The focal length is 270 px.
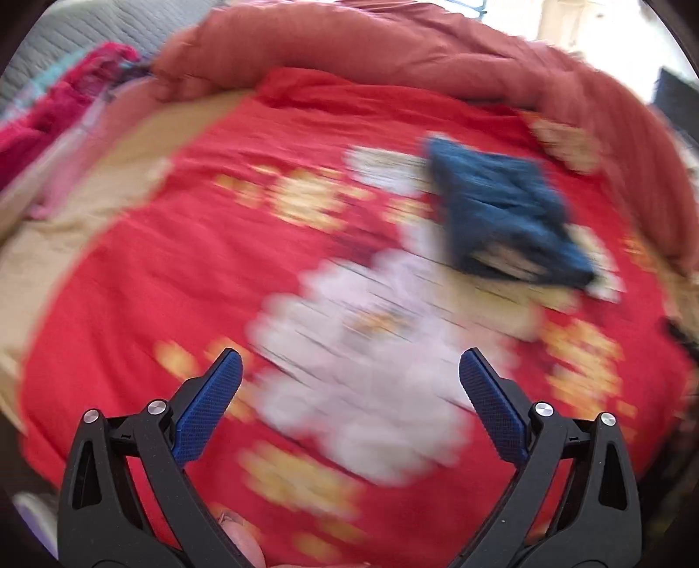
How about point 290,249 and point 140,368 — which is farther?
point 290,249

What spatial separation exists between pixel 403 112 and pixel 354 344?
1.415 ft

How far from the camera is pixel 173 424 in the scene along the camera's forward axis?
0.195 feet

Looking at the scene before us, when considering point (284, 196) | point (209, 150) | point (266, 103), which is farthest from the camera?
point (266, 103)

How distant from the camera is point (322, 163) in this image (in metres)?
0.273

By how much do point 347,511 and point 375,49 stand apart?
634 millimetres

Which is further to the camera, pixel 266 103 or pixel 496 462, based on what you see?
pixel 266 103

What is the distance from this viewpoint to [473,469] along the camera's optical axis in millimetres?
99

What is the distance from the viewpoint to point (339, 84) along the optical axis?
40.2cm

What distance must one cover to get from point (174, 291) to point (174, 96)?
695mm

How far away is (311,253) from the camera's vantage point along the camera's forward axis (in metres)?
0.189

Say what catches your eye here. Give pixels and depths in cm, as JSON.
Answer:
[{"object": "red flowered bedspread", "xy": [219, 245], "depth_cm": 18.2}]

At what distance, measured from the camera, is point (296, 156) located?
0.902 ft

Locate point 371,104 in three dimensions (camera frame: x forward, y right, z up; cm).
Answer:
(39.8, 4.0, 30.5)

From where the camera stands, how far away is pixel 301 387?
12.5 cm

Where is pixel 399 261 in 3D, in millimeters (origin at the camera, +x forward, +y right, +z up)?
(191, 37, 13)

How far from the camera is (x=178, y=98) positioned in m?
0.481

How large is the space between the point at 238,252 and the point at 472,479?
202 millimetres
